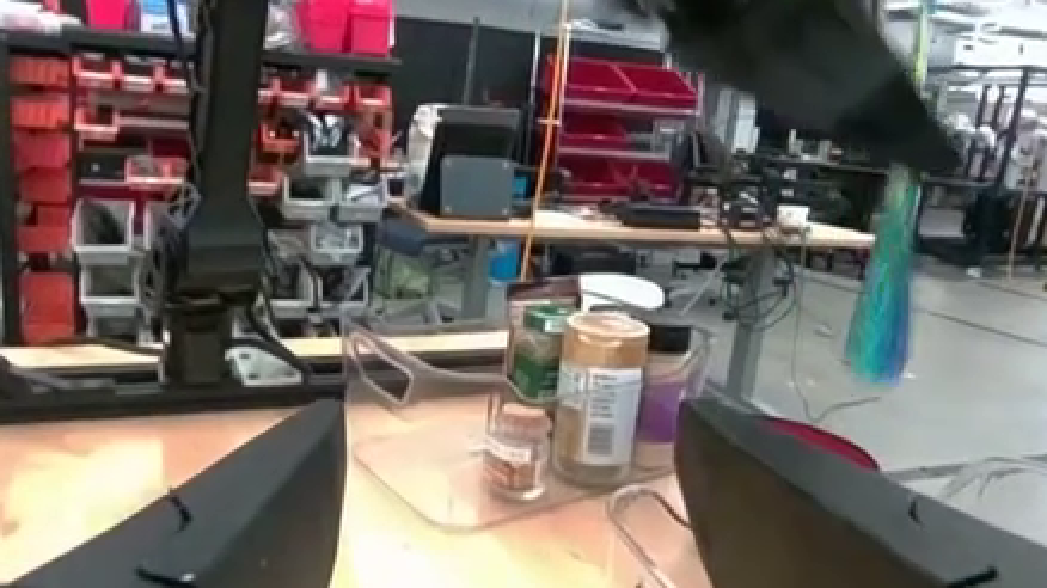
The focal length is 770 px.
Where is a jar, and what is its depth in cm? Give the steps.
Pixel: (517, 436)
Edges: (510, 497), (522, 404)
Size in the image = sqrt((522 - 510)**2 + (497 - 404)**2) = 94 px
Real size ~ 6.2 cm
Distance from the camera = focal length * real size / size in the image = 770 * 6.2 / 94 = 50.8 cm
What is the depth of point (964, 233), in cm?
516.5
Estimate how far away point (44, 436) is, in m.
0.56
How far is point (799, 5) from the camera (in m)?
0.23
